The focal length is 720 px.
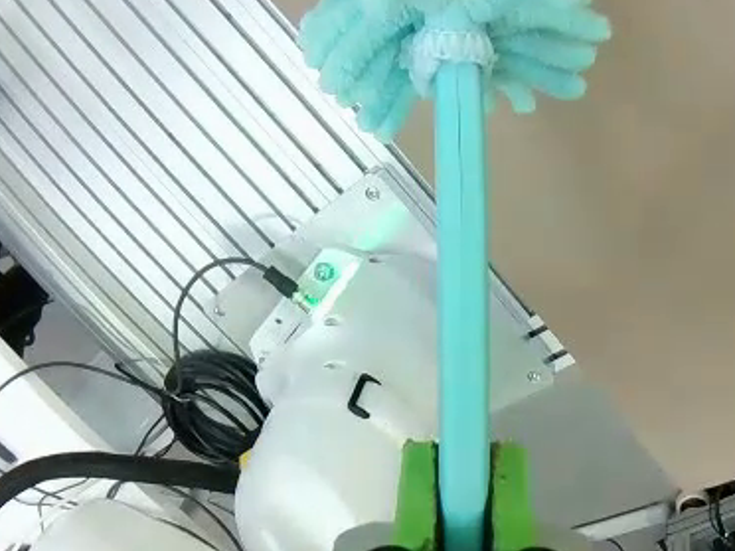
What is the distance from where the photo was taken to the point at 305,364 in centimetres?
51.2

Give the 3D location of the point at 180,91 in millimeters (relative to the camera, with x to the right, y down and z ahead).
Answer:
(-157, -152, 569)

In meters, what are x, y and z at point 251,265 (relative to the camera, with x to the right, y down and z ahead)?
(-0.101, -0.009, 0.617)

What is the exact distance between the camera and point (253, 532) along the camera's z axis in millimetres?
415

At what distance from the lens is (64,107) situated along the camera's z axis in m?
0.61

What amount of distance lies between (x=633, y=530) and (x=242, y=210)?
48.98 inches

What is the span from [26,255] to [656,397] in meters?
0.65

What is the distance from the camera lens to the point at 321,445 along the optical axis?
0.43 meters

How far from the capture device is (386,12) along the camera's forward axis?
125 millimetres

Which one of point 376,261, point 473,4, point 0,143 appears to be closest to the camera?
point 473,4

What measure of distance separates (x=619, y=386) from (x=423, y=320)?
6.25 inches

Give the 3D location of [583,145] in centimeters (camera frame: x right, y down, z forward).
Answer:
(11.1, -6.7, 35.2)

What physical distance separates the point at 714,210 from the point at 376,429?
0.800ft

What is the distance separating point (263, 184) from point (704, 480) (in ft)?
1.37

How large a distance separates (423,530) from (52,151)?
0.64 metres

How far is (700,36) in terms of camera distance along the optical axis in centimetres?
30.2

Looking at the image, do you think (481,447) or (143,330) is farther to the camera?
(143,330)

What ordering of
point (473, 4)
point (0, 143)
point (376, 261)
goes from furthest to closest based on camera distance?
point (0, 143) → point (376, 261) → point (473, 4)

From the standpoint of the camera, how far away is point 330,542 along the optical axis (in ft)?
1.27

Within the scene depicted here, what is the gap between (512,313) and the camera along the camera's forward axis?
562 mm

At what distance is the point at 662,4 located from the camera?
0.30 metres

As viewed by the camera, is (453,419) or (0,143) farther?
(0,143)

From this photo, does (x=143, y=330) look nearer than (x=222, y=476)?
No
